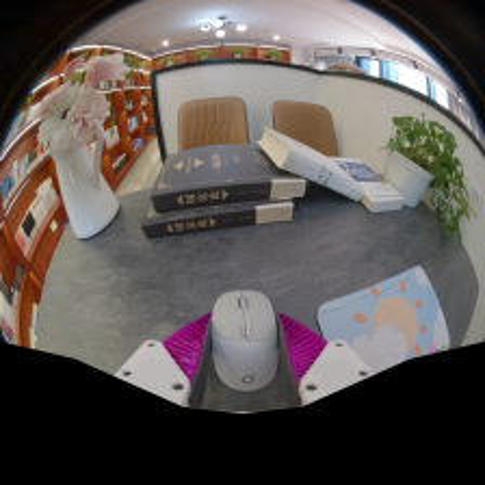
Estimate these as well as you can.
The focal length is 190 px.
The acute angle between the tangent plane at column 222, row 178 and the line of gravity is 86 degrees.
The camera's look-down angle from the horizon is 47 degrees.
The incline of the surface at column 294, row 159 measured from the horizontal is 84 degrees.
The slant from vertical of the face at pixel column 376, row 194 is 87 degrees.
